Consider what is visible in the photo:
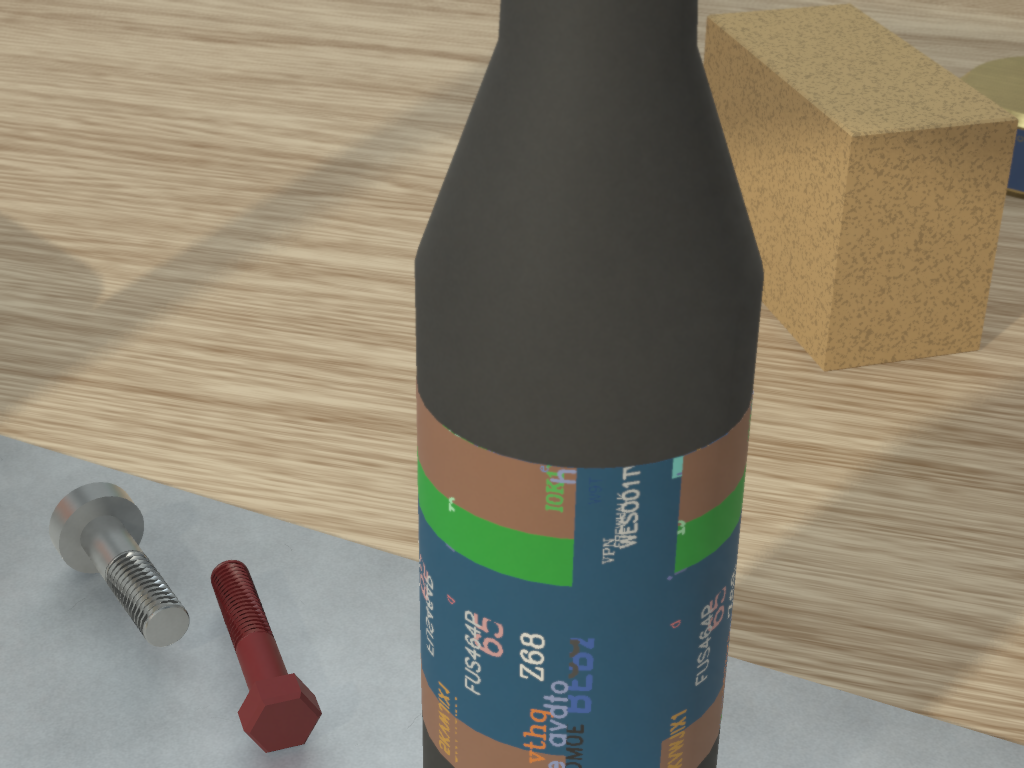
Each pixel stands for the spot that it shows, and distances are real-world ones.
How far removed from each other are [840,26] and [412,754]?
0.335 m

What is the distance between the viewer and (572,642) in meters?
0.299

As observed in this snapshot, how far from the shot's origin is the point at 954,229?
1.795 feet

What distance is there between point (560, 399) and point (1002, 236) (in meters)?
0.424

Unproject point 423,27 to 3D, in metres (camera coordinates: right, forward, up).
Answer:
(-0.044, 0.859, 0.179)

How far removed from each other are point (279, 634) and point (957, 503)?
202 mm

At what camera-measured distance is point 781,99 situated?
22.25 inches

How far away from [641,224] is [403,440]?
264mm

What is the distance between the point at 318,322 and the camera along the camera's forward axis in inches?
23.10

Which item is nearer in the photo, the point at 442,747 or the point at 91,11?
the point at 442,747

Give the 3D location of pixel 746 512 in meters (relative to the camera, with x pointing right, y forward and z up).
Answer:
(0.067, 0.491, -0.037)

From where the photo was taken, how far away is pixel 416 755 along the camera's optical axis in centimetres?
38.8

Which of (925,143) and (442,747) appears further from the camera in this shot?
(925,143)

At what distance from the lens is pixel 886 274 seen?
1.799 ft

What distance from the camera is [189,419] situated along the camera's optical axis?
531mm

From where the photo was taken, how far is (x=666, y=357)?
273 millimetres
